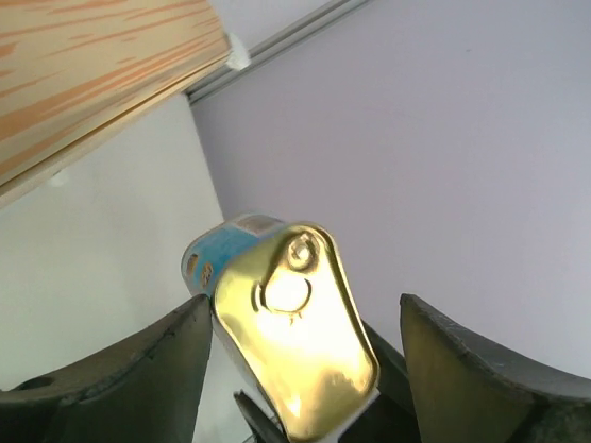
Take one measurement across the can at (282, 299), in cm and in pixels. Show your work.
True size ≈ 10.4 cm
Edges: (233, 220), (353, 412)
Size in pixels = sqrt((353 - 233)^2 + (412 - 220)^2) = 226 px
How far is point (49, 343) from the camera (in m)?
0.48
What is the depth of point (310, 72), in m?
0.87
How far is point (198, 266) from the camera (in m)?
0.17
